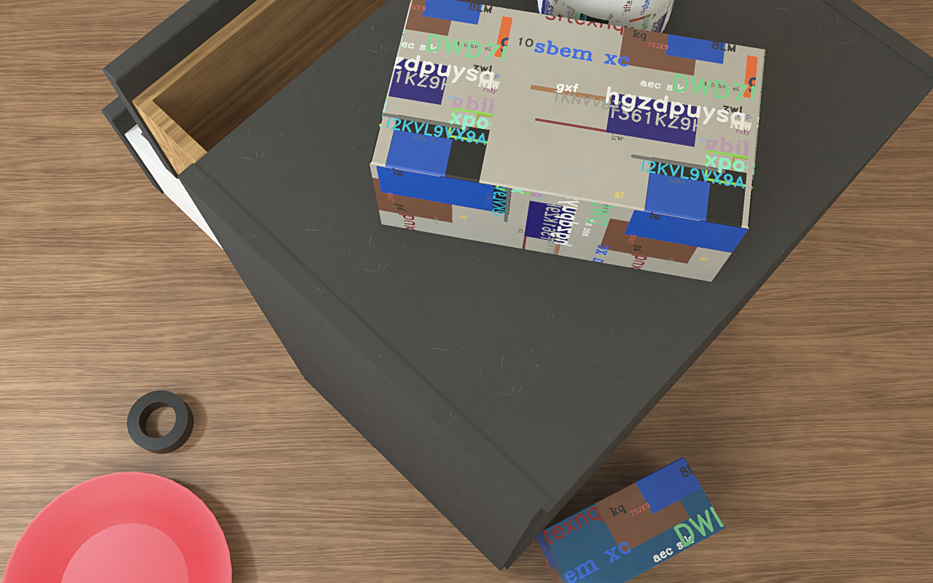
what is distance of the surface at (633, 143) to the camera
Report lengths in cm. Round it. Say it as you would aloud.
Forty centimetres

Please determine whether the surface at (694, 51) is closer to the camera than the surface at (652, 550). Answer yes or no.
Yes

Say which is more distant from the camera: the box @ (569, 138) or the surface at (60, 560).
The surface at (60, 560)

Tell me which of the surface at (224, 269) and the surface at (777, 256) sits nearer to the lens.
The surface at (777, 256)

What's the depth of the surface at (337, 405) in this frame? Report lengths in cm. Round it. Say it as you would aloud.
Seventy-eight centimetres

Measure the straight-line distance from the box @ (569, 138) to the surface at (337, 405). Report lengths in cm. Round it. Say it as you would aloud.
Forty-four centimetres

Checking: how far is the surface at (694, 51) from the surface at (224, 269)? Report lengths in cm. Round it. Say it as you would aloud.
Fifty-seven centimetres

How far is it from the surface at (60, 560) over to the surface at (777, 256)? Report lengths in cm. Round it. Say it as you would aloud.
Sixty-four centimetres

